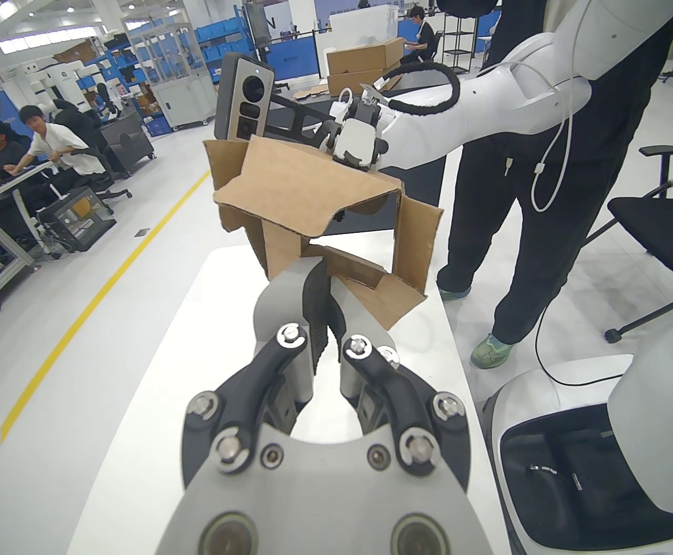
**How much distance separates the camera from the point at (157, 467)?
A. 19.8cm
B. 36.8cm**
B

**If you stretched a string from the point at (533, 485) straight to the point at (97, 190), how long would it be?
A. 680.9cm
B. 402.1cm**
B

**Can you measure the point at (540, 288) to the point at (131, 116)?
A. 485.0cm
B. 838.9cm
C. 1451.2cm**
A

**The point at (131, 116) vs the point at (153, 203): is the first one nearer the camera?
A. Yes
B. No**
B

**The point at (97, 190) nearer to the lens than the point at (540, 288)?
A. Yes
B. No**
B

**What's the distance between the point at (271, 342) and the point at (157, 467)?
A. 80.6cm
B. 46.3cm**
B

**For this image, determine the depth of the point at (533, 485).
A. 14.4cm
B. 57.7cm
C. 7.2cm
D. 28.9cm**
B

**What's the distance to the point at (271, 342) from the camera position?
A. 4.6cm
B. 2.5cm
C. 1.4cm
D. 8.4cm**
D

